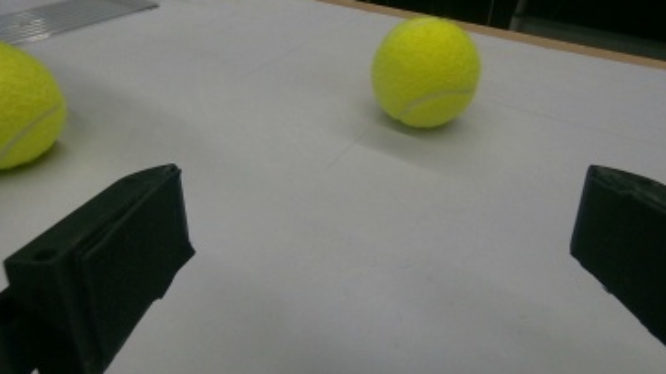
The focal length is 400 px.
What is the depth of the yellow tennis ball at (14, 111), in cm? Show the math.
Actual size ≈ 5.9 cm
Edge pixels: (14, 48), (14, 166)
Apparent size = 166 − 48 = 118 px
Distance = focal length × actual size ÷ apparent size = 400 × 5.9 ÷ 118 = 20.0 cm
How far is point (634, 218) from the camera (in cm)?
7.5
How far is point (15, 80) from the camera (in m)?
0.186
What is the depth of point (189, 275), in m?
0.162
